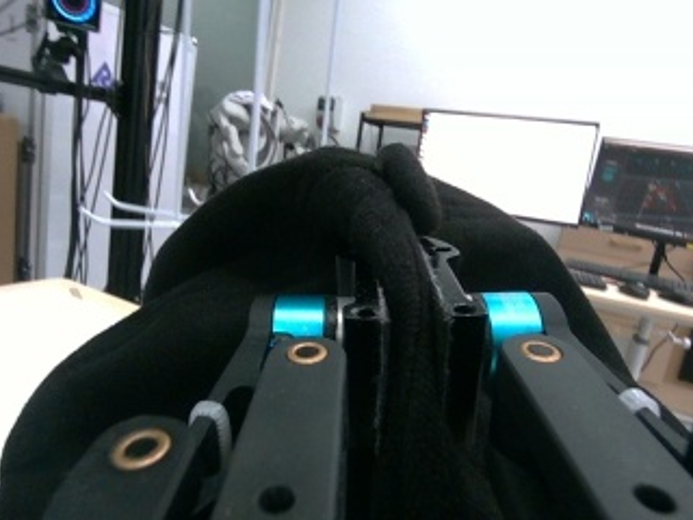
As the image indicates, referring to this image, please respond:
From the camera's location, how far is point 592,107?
2474mm

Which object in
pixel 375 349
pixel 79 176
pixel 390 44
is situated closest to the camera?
pixel 375 349

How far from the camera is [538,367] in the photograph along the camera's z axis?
6.8 centimetres

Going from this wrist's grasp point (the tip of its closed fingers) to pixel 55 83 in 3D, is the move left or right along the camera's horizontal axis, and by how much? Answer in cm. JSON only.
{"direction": "left", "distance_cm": 80.5}

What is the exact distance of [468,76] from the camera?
277.6cm

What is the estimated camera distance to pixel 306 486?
4.8cm

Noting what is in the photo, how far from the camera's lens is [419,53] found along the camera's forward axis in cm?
292.1

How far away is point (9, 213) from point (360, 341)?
2.30 meters

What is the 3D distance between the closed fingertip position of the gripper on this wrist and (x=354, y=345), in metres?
0.03

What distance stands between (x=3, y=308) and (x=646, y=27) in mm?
2872

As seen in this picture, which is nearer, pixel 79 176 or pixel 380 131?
pixel 79 176

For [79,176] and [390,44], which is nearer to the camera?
[79,176]

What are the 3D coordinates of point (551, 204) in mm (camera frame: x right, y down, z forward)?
(741, -200, 1706)

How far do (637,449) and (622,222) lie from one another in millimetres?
1903

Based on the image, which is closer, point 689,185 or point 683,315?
point 683,315

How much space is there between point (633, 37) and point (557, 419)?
115.80 inches

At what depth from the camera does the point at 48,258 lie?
78.72 inches

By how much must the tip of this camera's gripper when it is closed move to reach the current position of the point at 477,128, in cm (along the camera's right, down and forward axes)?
(47.4, -49.0, 162.1)

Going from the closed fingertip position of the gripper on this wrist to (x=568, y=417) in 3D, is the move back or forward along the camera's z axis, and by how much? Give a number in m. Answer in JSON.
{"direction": "back", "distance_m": 0.054}

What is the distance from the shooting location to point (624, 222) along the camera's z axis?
1.69 metres

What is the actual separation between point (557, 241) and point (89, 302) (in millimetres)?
2286

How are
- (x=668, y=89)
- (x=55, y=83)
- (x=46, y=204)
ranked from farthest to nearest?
(x=668, y=89) > (x=46, y=204) > (x=55, y=83)

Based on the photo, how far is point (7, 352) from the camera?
0.52 m

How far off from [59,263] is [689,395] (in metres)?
2.91

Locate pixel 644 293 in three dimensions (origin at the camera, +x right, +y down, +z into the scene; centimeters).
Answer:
(89.3, 10.1, 140.8)

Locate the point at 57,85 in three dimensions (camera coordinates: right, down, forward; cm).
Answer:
(-79.5, -48.0, 128.0)

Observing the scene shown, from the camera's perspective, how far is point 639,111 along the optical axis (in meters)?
2.37
